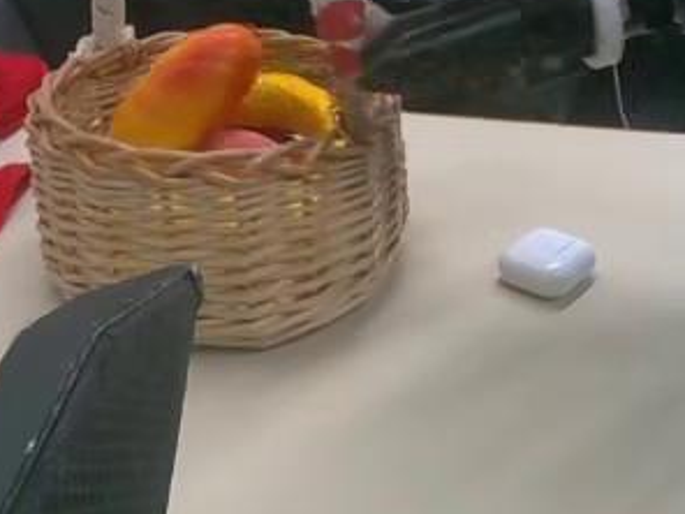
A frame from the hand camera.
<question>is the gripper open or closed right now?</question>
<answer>The gripper is open.</answer>
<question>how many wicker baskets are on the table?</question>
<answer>There is one wicker basket.</answer>
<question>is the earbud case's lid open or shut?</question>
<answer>It's shut.</answer>
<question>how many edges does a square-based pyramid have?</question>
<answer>Eight edges.</answer>
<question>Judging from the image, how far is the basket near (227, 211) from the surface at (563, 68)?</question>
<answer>16.3 cm.</answer>
